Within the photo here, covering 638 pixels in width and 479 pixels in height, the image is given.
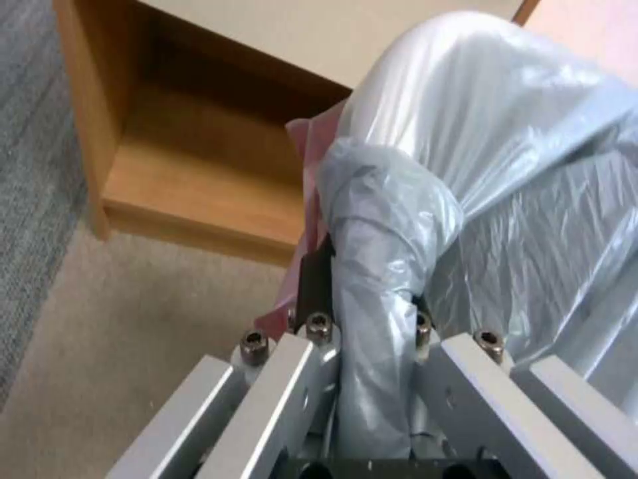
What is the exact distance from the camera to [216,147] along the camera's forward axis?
0.519 m

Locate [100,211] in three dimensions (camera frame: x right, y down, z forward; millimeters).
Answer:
(-286, -29, 424)

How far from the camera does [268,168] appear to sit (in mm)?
540

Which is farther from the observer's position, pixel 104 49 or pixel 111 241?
pixel 111 241

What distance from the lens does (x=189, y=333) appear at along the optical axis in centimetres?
44.4

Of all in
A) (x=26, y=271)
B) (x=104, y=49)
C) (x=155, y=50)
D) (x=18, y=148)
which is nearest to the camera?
(x=104, y=49)

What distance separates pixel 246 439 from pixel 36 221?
0.523 metres

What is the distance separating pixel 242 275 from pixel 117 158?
21.1 centimetres

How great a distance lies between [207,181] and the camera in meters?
0.482

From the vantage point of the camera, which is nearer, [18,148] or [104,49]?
[104,49]

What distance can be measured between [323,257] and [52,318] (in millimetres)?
427

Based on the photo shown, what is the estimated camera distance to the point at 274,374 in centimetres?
8.2

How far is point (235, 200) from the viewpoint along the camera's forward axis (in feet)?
1.588

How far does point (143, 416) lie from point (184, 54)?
0.459 meters

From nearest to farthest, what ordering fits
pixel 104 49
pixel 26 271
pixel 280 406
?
pixel 280 406 < pixel 104 49 < pixel 26 271

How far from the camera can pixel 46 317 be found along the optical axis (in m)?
0.391

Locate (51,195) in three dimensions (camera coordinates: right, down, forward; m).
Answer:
(-0.380, -0.048, 0.459)

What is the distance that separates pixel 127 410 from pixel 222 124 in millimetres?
342

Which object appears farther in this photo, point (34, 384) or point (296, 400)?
point (34, 384)

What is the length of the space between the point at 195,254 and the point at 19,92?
1.128ft

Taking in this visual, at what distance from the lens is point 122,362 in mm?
400

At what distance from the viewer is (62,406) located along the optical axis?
36.0 cm

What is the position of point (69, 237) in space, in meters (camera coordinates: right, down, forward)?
(-0.342, -0.004, 0.442)
